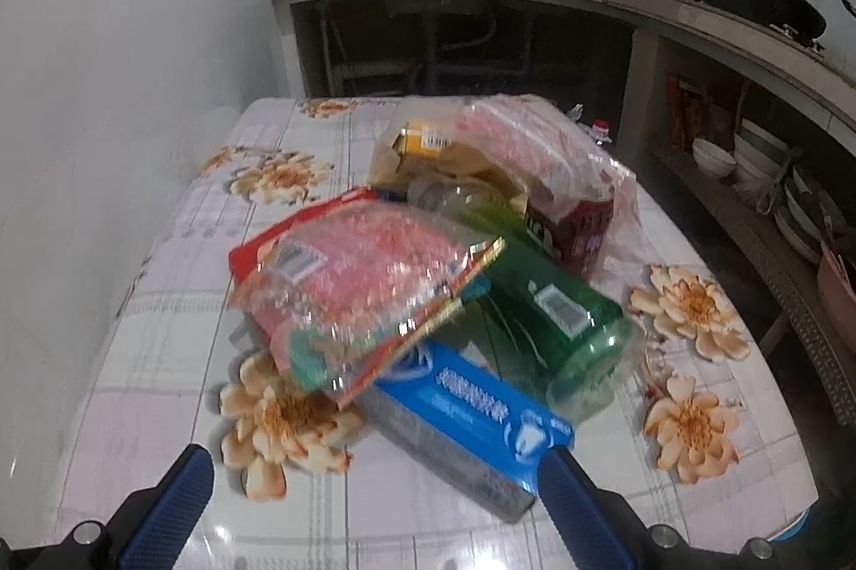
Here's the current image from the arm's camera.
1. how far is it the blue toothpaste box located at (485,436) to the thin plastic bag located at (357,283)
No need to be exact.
roughly 4 in
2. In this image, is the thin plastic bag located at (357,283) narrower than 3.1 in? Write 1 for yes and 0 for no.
0
